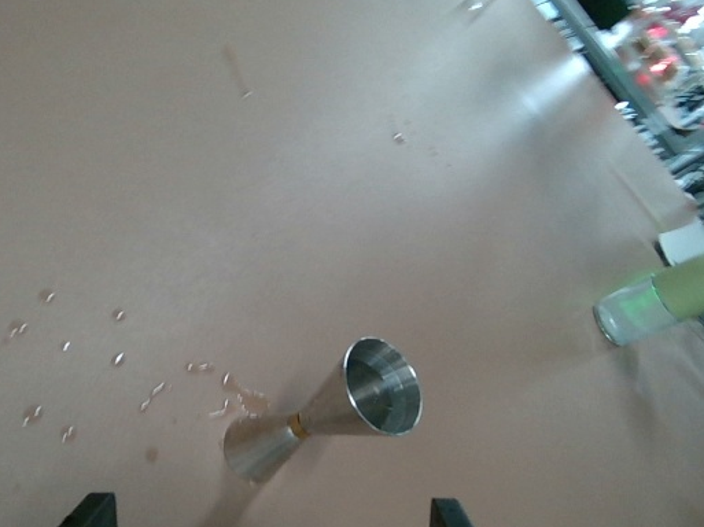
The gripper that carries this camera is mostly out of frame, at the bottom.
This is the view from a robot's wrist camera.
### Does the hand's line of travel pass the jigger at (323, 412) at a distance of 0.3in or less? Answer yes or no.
No

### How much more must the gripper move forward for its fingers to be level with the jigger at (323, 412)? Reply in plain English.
The axial distance from the jaws to the jigger at (323, 412) is 0.108m.

